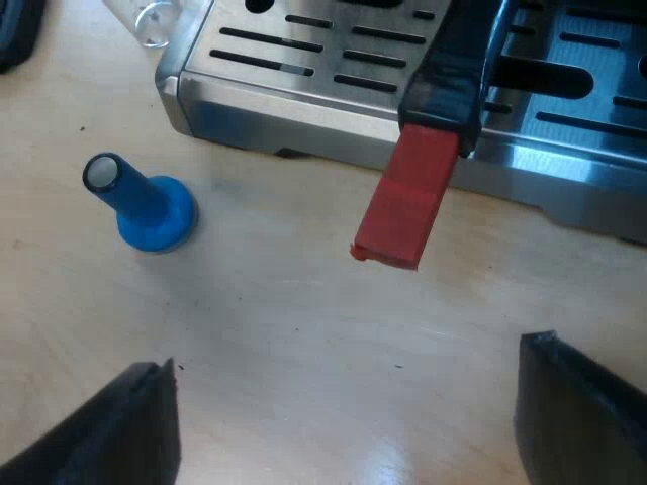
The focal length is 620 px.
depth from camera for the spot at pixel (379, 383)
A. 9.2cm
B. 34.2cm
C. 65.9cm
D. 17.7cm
B. 34.2cm
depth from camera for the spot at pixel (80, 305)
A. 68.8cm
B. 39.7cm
B. 39.7cm
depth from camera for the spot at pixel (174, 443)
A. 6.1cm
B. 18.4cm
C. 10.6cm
C. 10.6cm
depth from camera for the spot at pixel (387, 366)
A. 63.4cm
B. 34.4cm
B. 34.4cm
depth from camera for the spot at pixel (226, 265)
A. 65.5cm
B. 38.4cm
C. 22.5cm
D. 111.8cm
B. 38.4cm
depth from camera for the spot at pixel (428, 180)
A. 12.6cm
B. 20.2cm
B. 20.2cm
